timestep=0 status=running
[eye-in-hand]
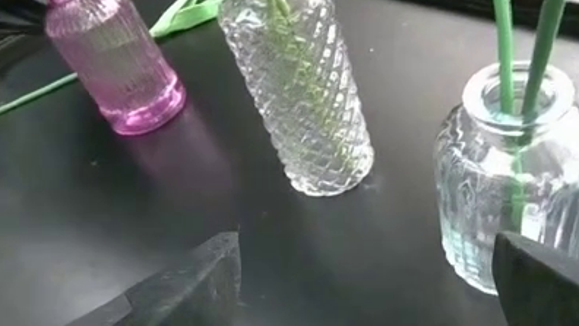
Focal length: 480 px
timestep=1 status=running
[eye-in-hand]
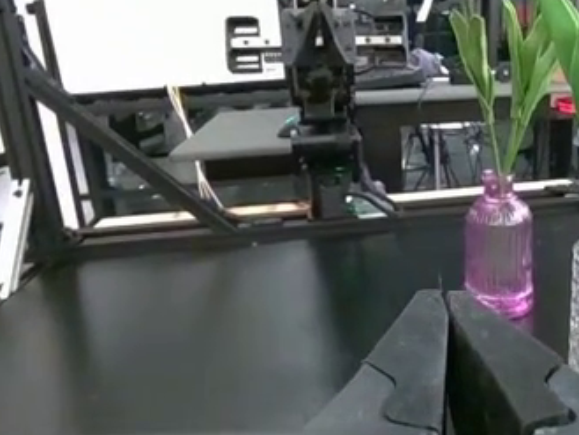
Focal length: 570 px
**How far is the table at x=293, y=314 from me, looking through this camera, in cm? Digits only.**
55.0

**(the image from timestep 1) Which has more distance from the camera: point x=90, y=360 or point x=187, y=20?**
point x=187, y=20

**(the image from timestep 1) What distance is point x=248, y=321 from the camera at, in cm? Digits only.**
54.6

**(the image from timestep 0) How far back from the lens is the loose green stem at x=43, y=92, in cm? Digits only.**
46.8

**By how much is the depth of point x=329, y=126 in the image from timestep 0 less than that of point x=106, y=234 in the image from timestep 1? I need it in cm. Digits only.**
57.6

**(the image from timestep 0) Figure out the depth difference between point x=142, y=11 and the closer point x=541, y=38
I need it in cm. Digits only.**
42.3

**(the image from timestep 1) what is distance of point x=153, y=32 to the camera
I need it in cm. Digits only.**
325.5

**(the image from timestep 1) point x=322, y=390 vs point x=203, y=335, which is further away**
point x=203, y=335

